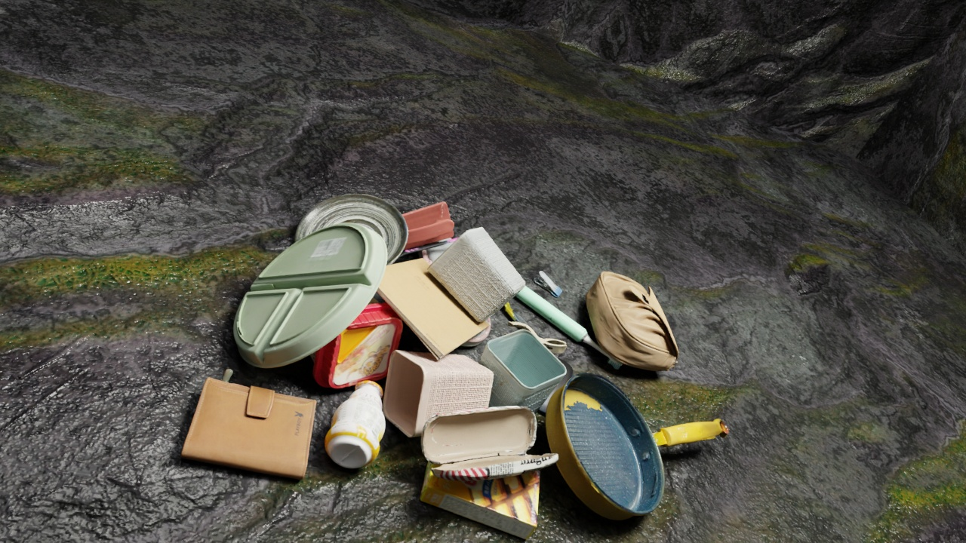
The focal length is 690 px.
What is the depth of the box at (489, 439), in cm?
81.9
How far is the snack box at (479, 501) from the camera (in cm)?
83.8
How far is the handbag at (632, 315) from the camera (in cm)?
120.1
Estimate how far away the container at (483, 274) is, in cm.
104.0
